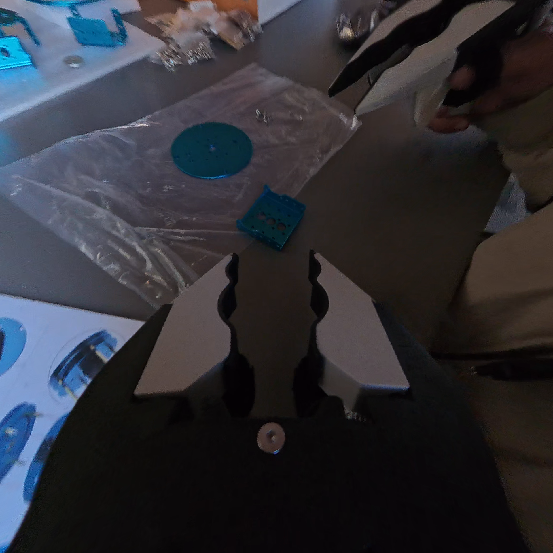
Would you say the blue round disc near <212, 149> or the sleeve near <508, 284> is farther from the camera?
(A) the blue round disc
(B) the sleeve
A
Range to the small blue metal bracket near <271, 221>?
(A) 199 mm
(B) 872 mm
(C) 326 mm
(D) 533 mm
A
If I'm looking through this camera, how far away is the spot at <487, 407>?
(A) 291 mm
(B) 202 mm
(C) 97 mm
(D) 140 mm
D
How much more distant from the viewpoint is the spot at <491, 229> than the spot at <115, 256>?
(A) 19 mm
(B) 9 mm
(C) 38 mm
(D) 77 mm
C
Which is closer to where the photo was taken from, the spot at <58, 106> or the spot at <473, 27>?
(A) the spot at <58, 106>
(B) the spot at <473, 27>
B
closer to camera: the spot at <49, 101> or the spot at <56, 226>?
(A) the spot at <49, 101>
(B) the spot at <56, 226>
B
